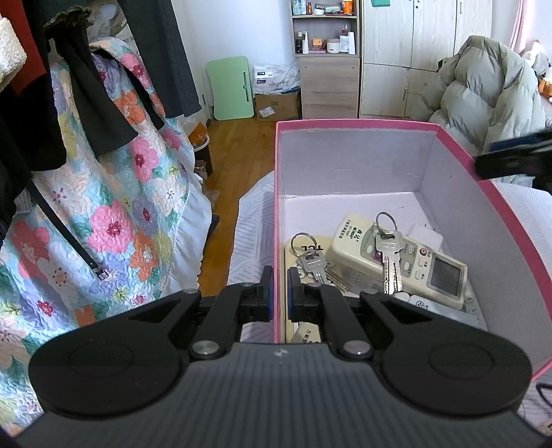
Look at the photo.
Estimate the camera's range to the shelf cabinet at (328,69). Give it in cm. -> Roughly 167.2 cm from the viewpoint.
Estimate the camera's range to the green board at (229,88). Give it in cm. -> Roughly 213.0 cm from the viewpoint.
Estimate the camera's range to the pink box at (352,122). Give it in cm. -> Roughly 26.7 cm from the viewpoint.
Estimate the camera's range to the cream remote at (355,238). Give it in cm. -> Roughly 22.8 cm from the viewpoint.
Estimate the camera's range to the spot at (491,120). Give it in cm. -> Roughly 67.4 cm from the viewpoint.
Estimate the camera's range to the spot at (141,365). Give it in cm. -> Roughly 4.8 cm from the viewpoint.
